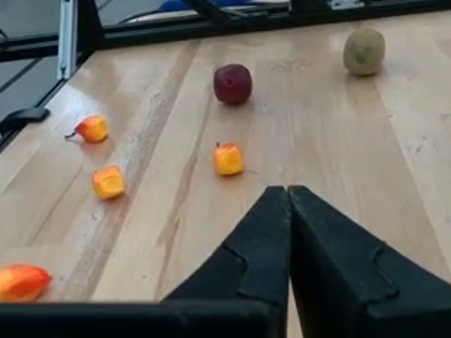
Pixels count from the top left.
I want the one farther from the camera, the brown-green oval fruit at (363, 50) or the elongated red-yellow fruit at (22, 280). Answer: brown-green oval fruit
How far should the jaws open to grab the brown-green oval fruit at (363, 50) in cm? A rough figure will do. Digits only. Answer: 4
